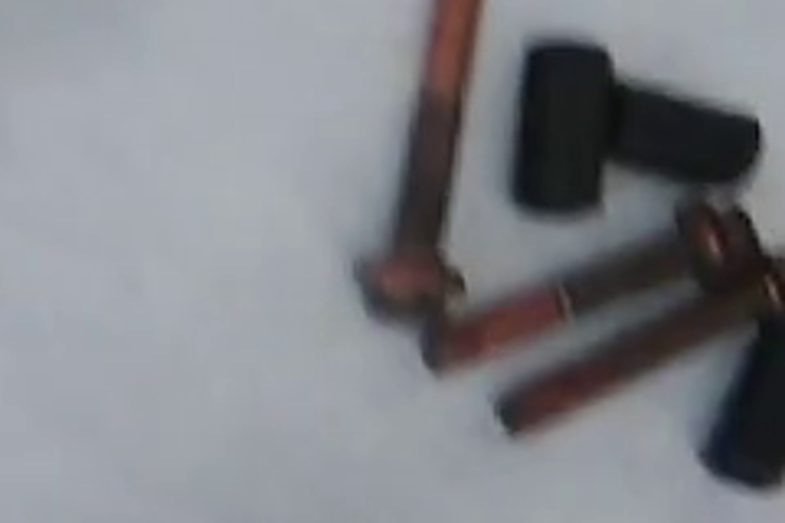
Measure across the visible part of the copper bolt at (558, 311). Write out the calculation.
Real size ≈ 6.9 cm
Opposite edges: (437, 369), (748, 222)
Size in pixels = √((748 - 437)² + (369 - 222)²) = 344 px
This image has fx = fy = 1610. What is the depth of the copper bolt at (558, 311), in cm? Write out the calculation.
Distance from the camera = focal length · real size / size in pixels = 1610 · 6.9 / 344 = 32.3 cm
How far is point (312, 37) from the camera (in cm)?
28.8
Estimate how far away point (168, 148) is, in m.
0.28
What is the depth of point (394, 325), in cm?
29.4
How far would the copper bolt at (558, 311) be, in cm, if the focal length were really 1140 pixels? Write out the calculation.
Distance from the camera = focal length · real size / size in pixels = 1140 · 6.9 / 344 = 22.9 cm
